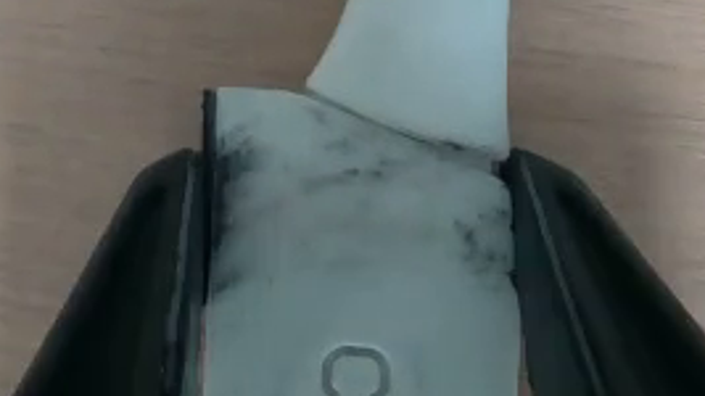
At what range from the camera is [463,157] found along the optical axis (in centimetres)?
12.2

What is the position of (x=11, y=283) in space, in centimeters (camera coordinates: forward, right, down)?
(14.1, -5.7, 1.4)

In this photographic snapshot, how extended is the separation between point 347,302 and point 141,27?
0.206 ft

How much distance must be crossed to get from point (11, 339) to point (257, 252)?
52mm

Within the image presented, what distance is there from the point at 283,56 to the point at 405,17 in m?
0.026

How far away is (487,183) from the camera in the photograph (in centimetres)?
12.1

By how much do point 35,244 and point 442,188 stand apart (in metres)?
0.069

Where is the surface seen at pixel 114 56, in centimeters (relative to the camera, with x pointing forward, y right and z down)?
(14.5, -4.0, -2.4)

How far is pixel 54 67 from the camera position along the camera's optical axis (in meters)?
0.144

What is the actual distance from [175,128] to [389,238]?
1.90 inches

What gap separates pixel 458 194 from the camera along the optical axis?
0.120 meters

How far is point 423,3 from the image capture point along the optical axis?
13.1cm

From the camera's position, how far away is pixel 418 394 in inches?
4.53

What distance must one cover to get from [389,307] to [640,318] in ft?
0.106

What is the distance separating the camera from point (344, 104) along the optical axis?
4.88 inches

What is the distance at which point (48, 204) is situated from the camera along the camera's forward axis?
0.143 m

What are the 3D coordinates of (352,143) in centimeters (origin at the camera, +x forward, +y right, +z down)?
(12.0, 0.0, -0.7)

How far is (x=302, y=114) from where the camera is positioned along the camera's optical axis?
0.120 m
